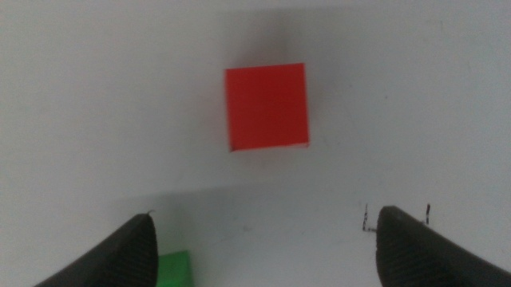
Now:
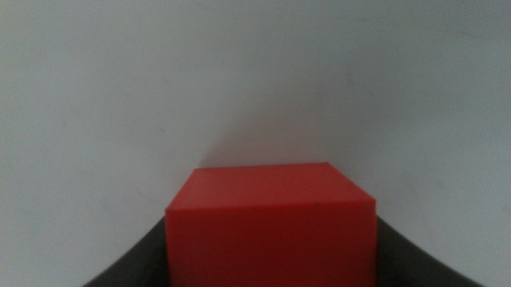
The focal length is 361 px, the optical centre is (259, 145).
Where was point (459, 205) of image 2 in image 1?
[367, 97]
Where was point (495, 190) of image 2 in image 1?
[385, 88]
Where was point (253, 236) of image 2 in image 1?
[265, 86]
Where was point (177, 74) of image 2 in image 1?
[219, 36]
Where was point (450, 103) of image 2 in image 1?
[356, 43]
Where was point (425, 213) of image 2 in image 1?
[350, 102]
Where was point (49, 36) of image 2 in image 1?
[155, 20]
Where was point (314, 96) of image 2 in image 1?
[288, 43]
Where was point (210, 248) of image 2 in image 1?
[248, 92]
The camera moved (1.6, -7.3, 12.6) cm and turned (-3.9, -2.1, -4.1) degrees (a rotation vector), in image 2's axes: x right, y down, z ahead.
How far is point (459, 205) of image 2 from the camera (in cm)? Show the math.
Same point in image 1: (367, 97)
Lens distortion: small
Corrected for the turn = (367, 97) rotated by (3.9, 2.1, 4.1) degrees = (387, 80)
Parallax in y = 80 − 205 = -125 px
Pixels from centre = 80 − 145 = -65 px
Depth = (focal length × move down − pixels from centre × move ahead) / parallax = (361 × (-7.3) − (-65) × 12.6) / (-125) = (-2635.3 − (-819)) / (-125) = -1816.3 / (-125) = 14.5 cm
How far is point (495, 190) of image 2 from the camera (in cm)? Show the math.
Same point in image 1: (385, 88)
Lens distortion: small
Corrected for the turn = (385, 88) rotated by (3.9, 2.1, 4.1) degrees = (406, 71)
Parallax in y = 71 − 190 = -119 px
Pixels from centre = 71 − 145 = -74 px
Depth = (focal length × move down − pixels from centre × move ahead) / parallax = (361 × (-7.3) − (-74) × 12.6) / (-119) = (-2635.3 − (-932.4)) / (-119) = -1702.9 / (-119) = 14.3 cm
